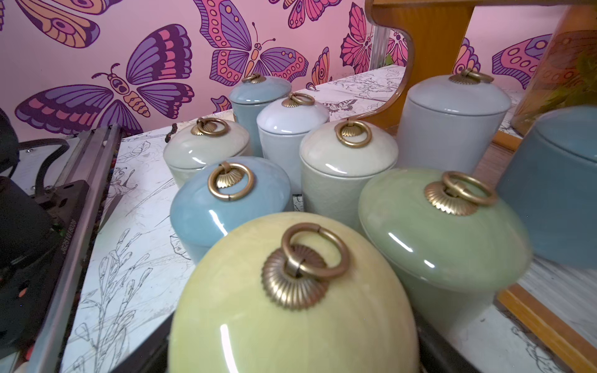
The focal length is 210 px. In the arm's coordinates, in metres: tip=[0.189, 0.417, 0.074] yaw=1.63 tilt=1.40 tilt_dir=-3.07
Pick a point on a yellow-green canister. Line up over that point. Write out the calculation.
Yellow-green canister: at (290, 307)
Spot straight below the gripper: (294, 302)
Gap right in the image: about 0.003 m
Gap up in the image: about -0.021 m
Image right, in the arm's axes = (cos(yaw), sin(yaw)) = (cos(1.63), sin(1.63)) = (-0.059, 0.998)
Image up, in the arm's axes = (-sin(yaw), cos(yaw)) = (-0.998, -0.059)
Move = gap right * image right + gap up * image up = 0.003 * (-0.059, 0.998) + (-0.021) * (-0.998, -0.059) = (0.021, 0.004) m
Target = tip + move = (0.189, 0.417) + (0.021, 0.004) = (0.210, 0.421) m
Distance to move = sqrt(0.021^2 + 0.004^2) = 0.021 m
Lined up already (within 0.02 m)? 0.021 >= 0.02, so no
